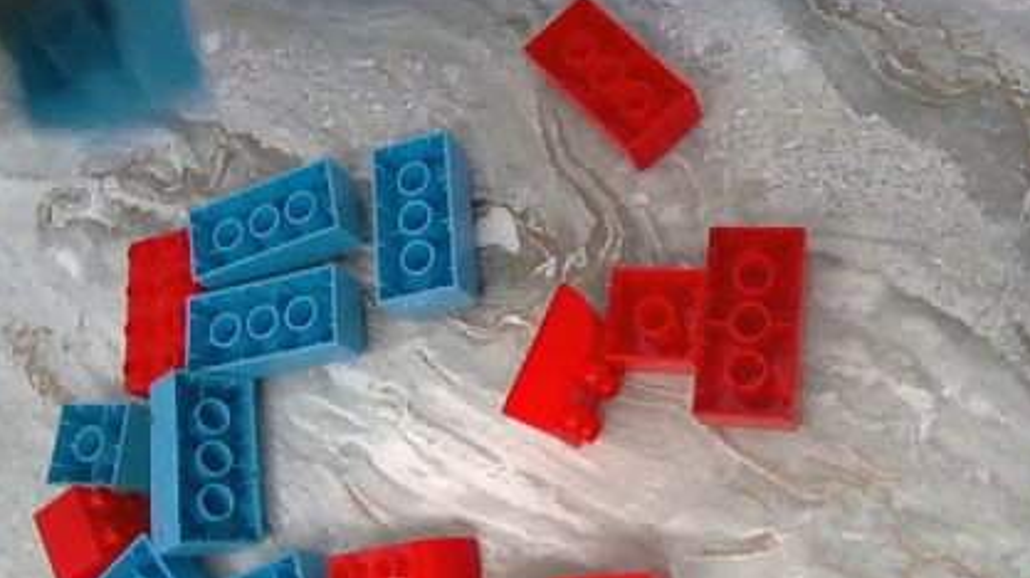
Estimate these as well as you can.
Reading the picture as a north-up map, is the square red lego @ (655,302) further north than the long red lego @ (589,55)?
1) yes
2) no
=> 2)
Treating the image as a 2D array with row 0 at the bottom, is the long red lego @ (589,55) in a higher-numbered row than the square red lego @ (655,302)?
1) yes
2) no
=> 1)
